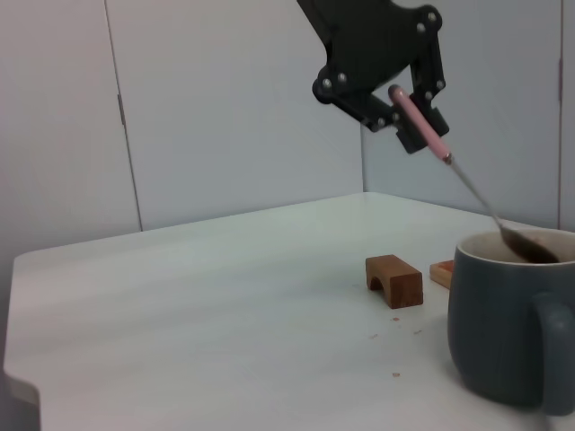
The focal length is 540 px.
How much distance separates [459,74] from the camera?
2.490 ft

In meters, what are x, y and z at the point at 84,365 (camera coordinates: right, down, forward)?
(-0.159, 0.113, 0.416)

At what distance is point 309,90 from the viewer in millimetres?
919

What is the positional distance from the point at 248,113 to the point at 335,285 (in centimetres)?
43.9

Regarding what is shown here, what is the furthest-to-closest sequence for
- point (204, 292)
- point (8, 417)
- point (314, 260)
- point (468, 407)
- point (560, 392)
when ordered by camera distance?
point (8, 417) > point (314, 260) > point (204, 292) > point (468, 407) > point (560, 392)

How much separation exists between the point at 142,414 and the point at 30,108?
1.897 ft

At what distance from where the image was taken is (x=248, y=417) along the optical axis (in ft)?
1.08

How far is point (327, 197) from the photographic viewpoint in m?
0.98

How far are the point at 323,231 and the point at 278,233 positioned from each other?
6.5cm

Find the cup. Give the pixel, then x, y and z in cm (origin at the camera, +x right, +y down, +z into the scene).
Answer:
(502,333), at (11.7, 6.6, 30.8)

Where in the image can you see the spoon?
[420,127]

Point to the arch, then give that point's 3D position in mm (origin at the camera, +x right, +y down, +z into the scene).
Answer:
[393, 280], at (85, 54, 463)

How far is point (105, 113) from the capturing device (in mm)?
809

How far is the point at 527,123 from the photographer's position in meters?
0.68

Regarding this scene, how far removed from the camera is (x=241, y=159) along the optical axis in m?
0.90

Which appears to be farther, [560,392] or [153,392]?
[153,392]

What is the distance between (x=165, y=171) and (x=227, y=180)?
0.333ft

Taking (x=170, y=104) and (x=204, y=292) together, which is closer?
(x=204, y=292)

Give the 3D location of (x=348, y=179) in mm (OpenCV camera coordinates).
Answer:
(99, -68, 985)

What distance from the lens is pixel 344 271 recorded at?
1.899 feet
